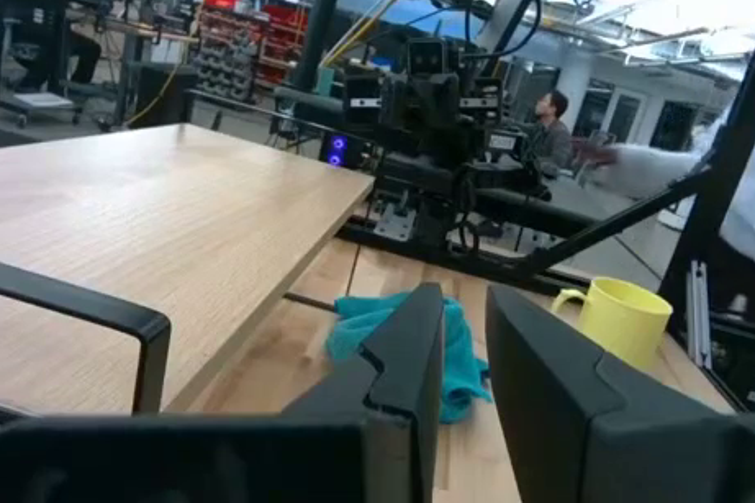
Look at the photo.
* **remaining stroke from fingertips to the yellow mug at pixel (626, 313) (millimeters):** 330
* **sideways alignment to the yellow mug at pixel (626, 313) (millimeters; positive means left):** -181
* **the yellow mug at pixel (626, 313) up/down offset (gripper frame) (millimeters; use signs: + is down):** 198
